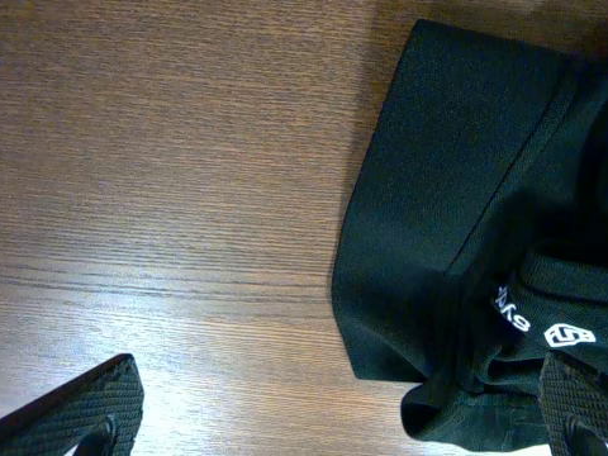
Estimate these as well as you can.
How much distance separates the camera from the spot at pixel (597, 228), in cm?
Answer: 15.5
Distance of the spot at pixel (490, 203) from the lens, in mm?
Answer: 160
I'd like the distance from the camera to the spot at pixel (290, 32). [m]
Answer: 0.170
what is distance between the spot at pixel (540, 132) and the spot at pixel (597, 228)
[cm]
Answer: 4.9
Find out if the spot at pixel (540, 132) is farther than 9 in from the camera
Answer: Nope.
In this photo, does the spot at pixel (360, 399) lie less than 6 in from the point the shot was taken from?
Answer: Nope.
